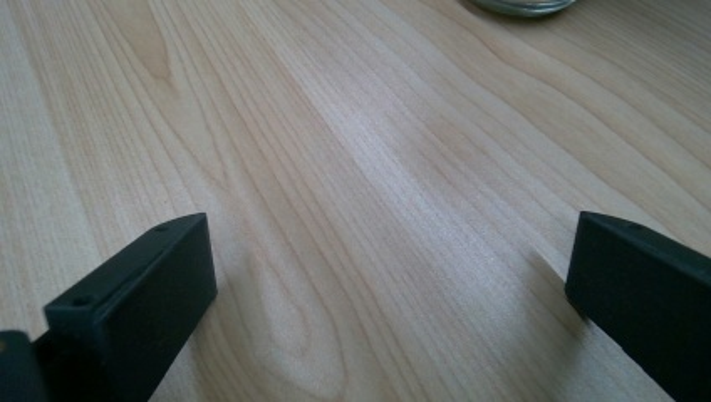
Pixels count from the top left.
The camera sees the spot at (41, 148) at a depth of 6 inches.
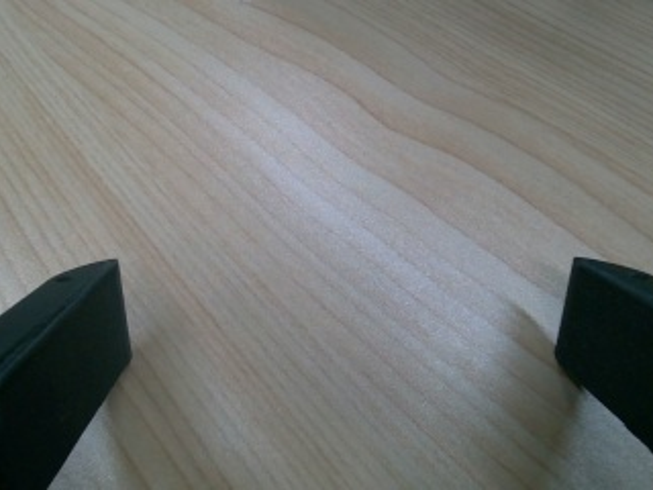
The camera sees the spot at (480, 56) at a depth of 7 inches.
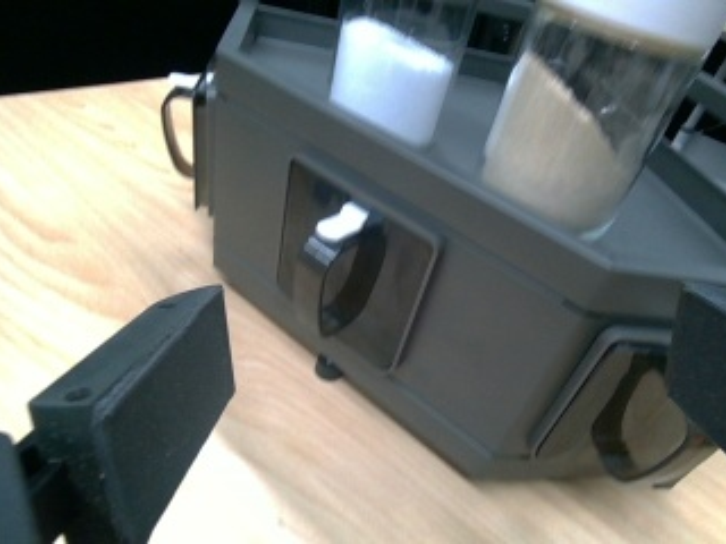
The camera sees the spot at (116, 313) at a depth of 10 inches.
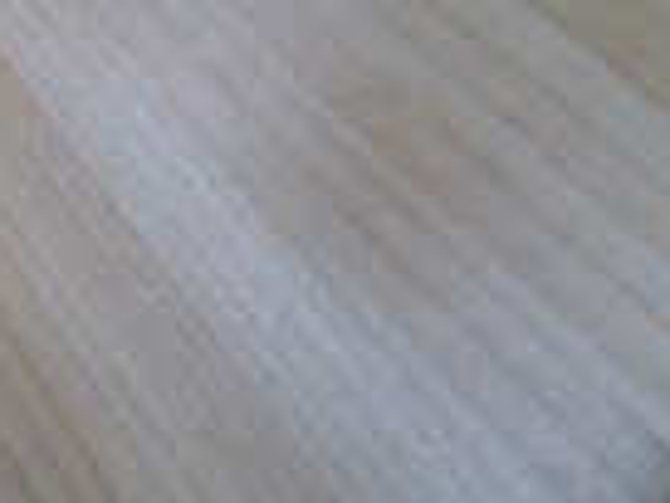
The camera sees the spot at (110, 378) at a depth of 5 inches.
